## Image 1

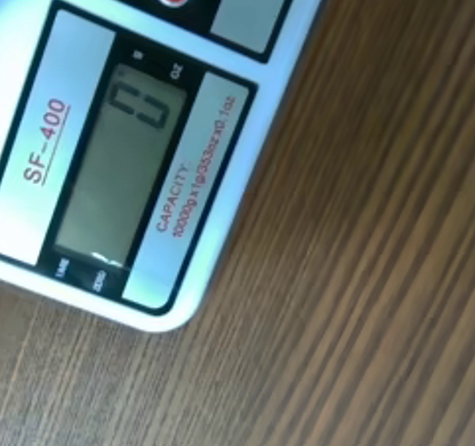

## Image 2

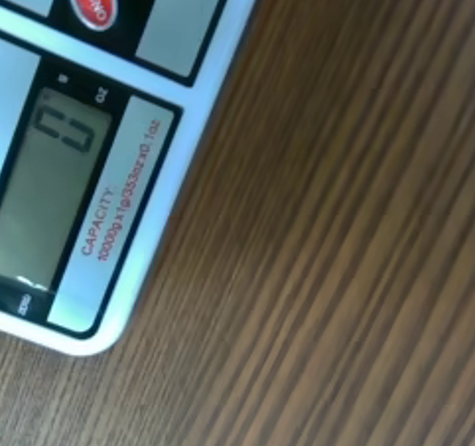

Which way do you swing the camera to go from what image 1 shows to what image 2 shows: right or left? right
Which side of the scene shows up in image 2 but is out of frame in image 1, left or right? right
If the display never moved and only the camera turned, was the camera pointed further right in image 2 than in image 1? yes
